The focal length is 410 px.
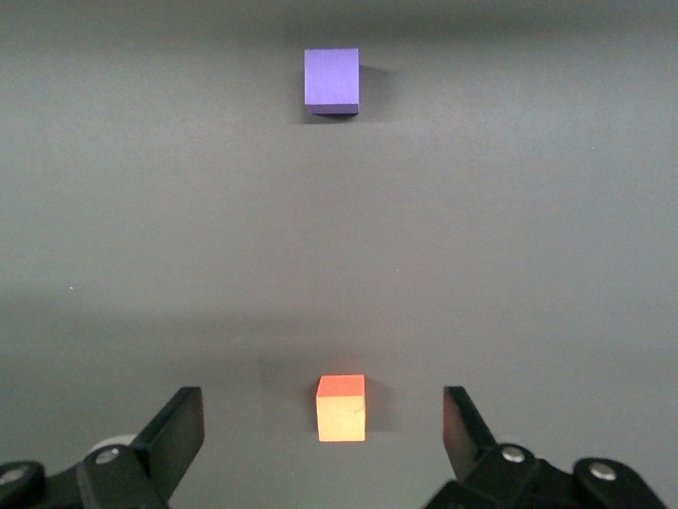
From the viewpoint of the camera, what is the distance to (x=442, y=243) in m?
0.543

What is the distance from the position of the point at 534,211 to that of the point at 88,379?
0.676 metres

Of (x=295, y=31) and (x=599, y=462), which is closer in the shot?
(x=599, y=462)

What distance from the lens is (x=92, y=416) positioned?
0.613m

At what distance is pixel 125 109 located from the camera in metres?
0.542

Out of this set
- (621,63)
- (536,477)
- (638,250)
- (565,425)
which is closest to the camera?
(536,477)

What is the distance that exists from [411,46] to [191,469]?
2.210ft

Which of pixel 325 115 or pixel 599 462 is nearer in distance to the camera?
pixel 599 462

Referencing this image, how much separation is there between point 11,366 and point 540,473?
2.472 ft

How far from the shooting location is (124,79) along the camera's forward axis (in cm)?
53.5

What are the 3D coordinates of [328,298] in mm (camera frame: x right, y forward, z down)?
(-18, 564, 58)

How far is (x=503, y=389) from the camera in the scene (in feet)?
1.864

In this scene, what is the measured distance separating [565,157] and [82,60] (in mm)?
641

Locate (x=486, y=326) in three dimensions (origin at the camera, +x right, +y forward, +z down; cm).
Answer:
(19.7, 55.6, 9.5)

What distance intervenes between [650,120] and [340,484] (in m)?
0.645

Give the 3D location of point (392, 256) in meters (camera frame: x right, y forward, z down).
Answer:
(0.068, 0.550, 0.000)

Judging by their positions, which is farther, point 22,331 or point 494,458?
point 22,331

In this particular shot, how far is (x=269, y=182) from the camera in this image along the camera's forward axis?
54.5 cm

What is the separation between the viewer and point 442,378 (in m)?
0.571

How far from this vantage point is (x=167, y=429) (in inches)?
4.81

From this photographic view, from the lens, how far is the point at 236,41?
20.49 inches

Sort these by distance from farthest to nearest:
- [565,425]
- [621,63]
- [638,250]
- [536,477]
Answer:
[565,425] > [638,250] > [621,63] > [536,477]

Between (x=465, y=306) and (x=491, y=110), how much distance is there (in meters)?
0.256
